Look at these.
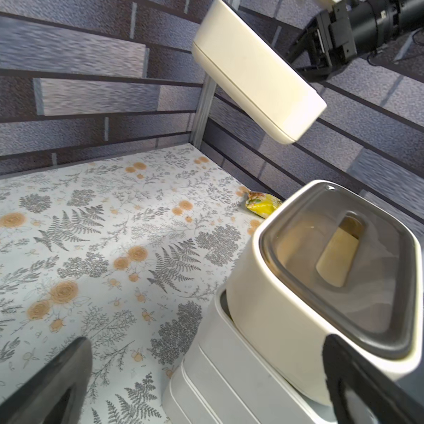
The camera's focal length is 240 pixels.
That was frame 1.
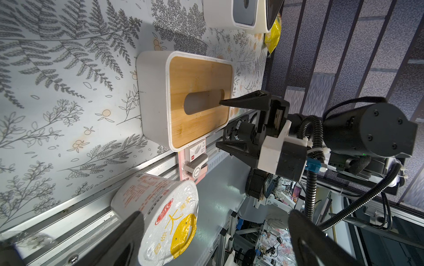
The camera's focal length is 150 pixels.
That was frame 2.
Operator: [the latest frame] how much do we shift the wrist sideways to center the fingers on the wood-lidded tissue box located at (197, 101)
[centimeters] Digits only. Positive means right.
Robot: -2.5
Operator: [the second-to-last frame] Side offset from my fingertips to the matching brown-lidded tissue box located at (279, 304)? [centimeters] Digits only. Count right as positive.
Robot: +4.6
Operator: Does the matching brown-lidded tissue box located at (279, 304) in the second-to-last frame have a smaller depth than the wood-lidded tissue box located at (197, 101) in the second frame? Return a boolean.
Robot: true
